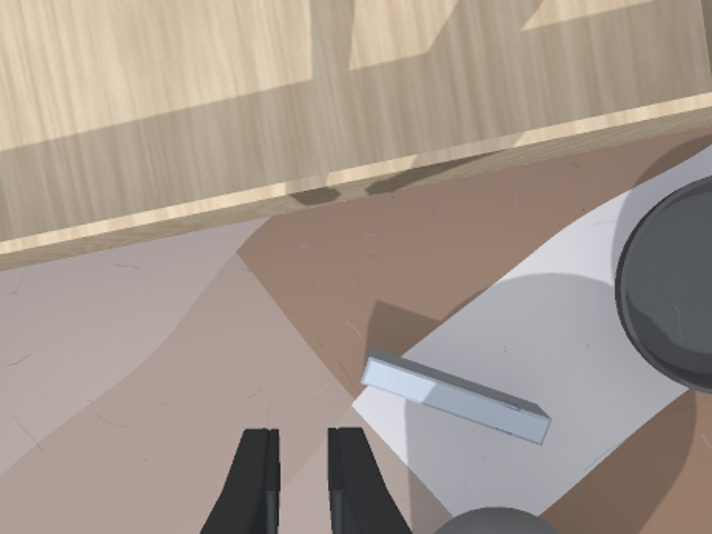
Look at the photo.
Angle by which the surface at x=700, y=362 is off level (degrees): 0 degrees
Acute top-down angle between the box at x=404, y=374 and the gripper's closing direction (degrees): 19 degrees
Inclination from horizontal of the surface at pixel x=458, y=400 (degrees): 1 degree
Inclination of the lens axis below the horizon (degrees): 87 degrees
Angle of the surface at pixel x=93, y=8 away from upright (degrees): 90 degrees
